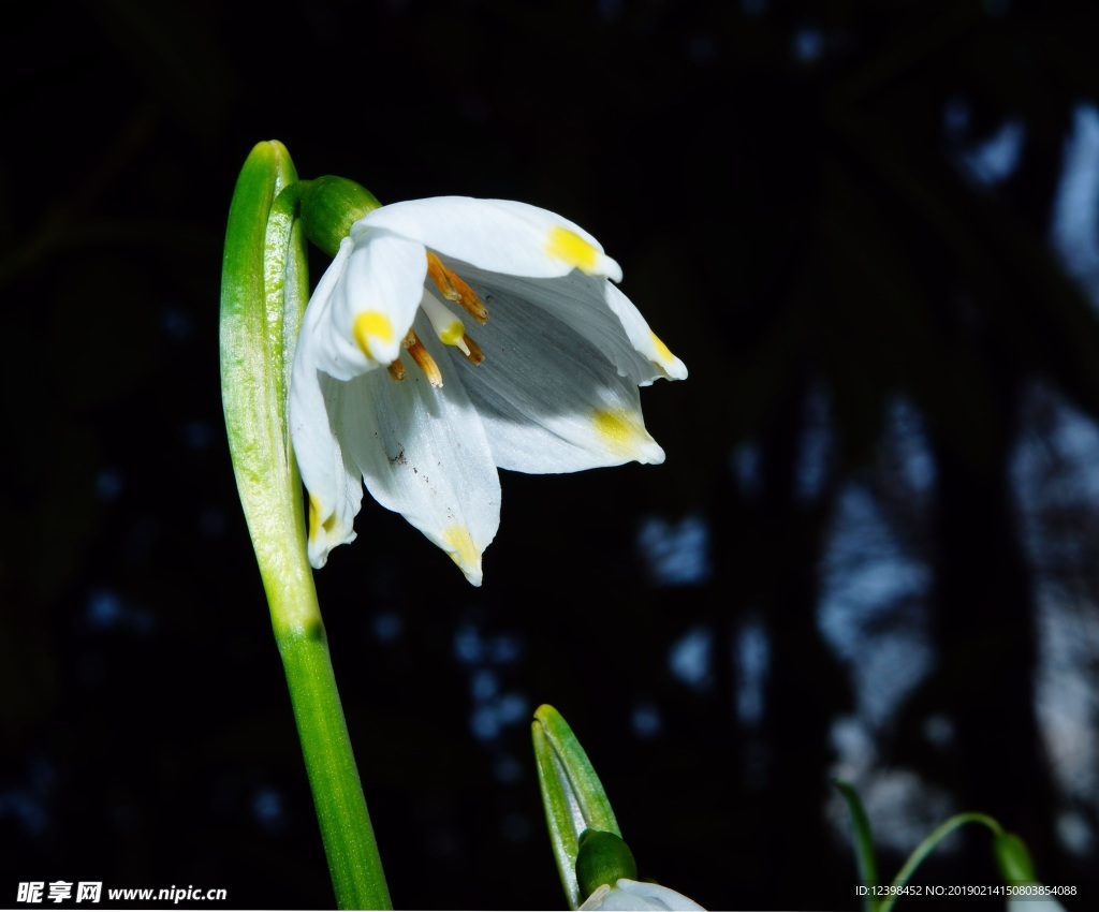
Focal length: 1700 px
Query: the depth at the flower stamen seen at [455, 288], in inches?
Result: The depth is 4.4 inches.
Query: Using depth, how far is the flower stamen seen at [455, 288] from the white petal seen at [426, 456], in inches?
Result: It's about 0.4 inches.
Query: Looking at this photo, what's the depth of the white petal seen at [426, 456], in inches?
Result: Looks like 4.4 inches.
